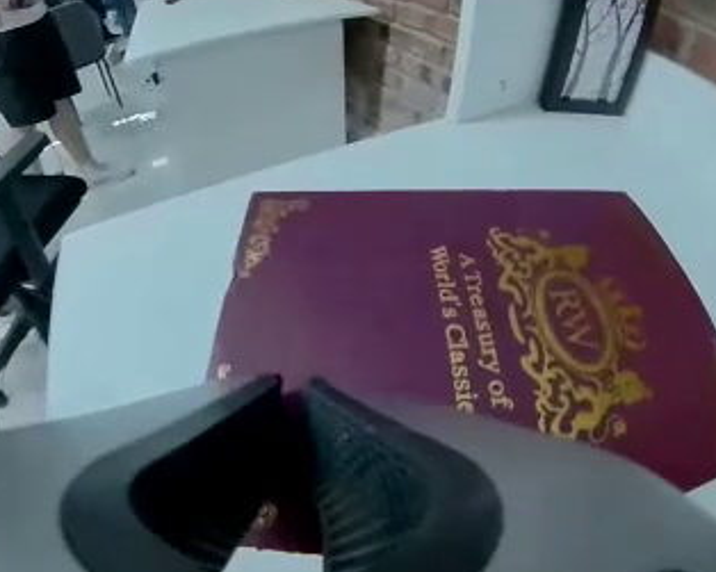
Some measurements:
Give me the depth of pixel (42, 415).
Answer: 30.8 inches
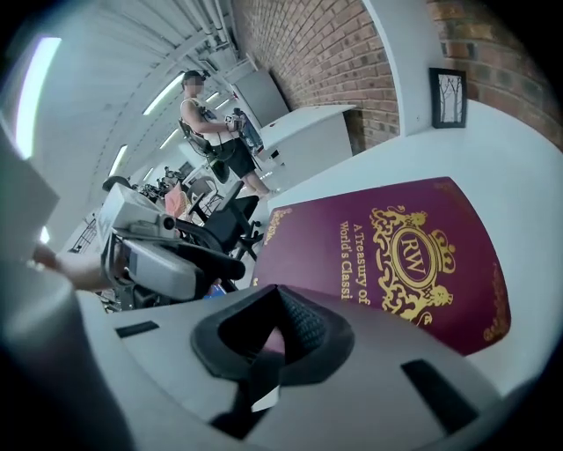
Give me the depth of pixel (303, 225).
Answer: 5.5 inches
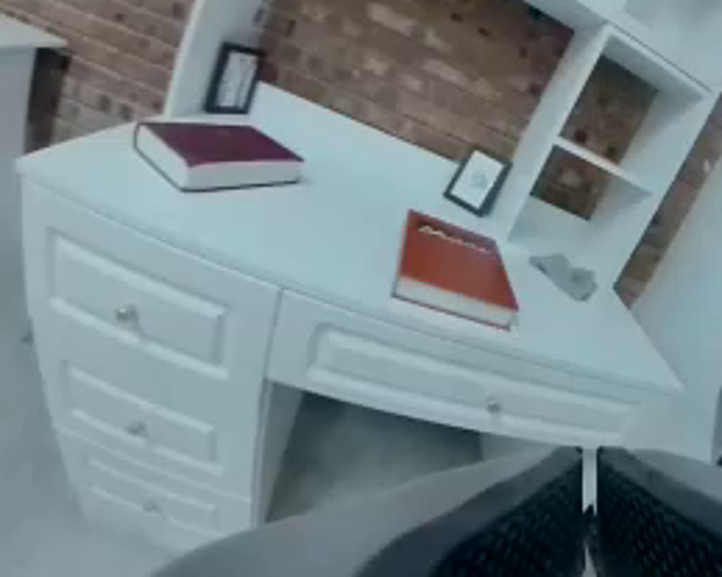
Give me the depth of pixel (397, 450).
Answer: 52.8 inches
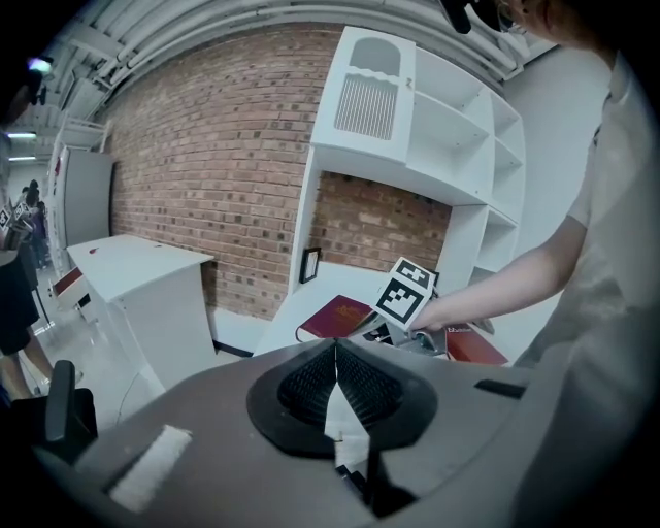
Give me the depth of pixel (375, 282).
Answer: 30.8 inches
